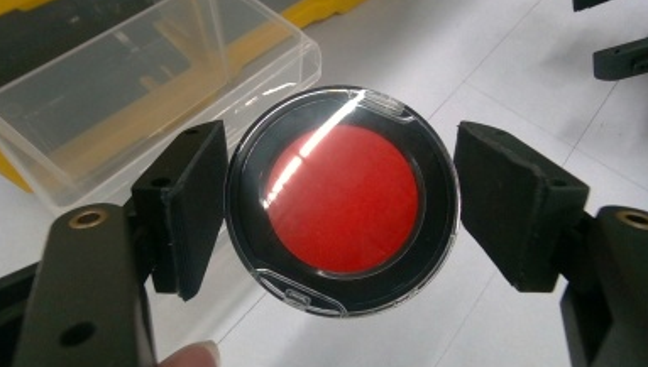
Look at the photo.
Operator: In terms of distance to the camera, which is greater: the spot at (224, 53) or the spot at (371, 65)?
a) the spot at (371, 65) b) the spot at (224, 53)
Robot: a
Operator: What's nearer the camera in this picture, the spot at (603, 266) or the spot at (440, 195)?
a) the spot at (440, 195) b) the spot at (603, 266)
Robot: b
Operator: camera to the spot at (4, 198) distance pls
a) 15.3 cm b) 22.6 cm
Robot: b
